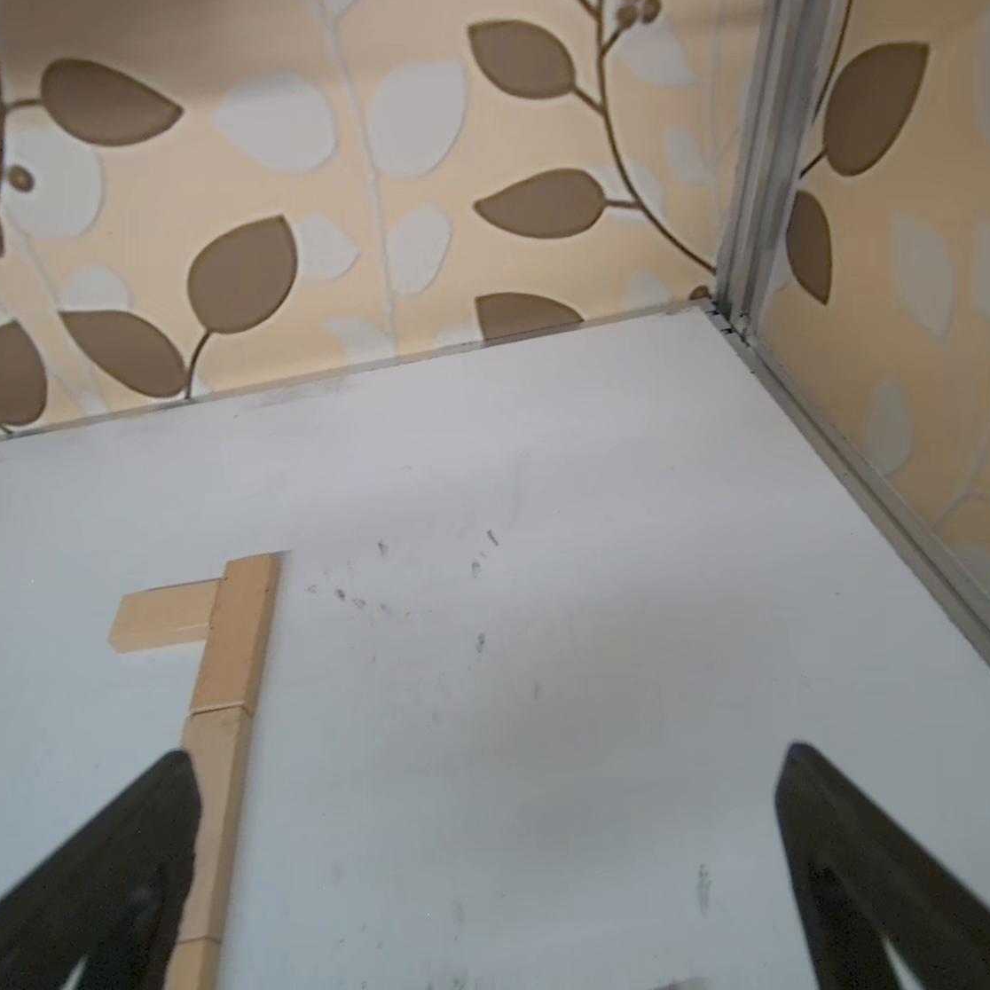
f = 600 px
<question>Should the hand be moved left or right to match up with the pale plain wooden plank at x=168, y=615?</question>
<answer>From what I can see, left.</answer>
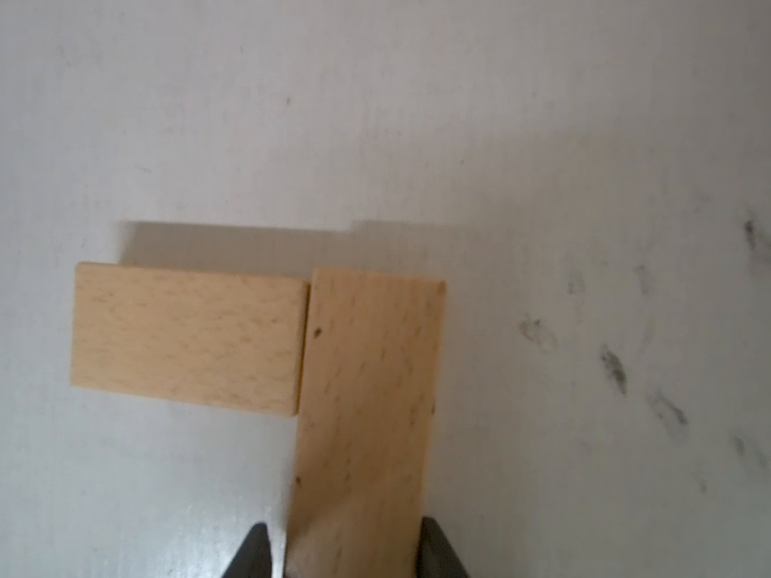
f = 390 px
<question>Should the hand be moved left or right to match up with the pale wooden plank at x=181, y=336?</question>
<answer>From what I can see, left.</answer>
